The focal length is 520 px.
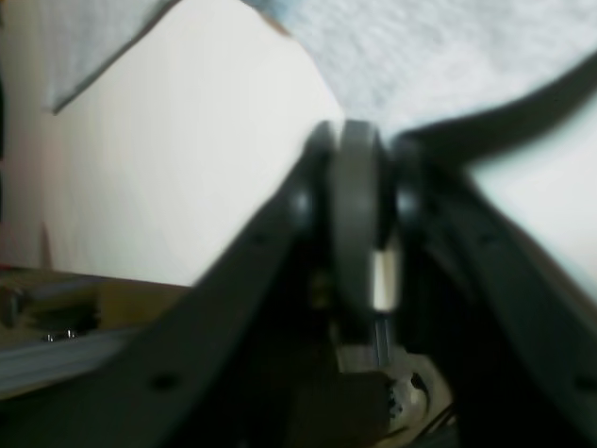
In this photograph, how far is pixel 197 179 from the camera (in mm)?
240

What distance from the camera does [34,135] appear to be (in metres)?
0.599

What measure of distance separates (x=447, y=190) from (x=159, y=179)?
213mm

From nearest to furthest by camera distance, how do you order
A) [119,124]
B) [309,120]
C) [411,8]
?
1. [411,8]
2. [309,120]
3. [119,124]

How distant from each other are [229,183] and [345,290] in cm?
12.8

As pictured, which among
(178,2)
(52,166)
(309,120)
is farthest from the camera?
(52,166)

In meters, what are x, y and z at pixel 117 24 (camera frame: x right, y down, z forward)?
(-0.102, -0.115, 0.309)

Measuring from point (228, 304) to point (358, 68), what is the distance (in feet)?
0.288

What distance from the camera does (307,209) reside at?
0.298ft

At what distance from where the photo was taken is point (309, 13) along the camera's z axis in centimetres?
15.2

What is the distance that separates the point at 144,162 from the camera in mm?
299

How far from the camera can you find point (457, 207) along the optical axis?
0.088 meters

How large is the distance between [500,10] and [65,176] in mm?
450

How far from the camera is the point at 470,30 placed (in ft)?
0.346

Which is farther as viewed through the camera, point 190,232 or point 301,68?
point 190,232

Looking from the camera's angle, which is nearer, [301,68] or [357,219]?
[357,219]

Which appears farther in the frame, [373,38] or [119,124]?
[119,124]

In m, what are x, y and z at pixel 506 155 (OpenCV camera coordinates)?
(0.044, -0.015, 0.104)

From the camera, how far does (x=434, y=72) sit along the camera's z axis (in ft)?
0.377

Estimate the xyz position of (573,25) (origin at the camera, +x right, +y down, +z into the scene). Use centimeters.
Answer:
(4.9, -3.6, 8.5)

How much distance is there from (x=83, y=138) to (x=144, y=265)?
146mm

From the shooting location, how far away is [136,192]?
1.041 feet

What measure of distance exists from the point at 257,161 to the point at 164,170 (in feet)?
0.318
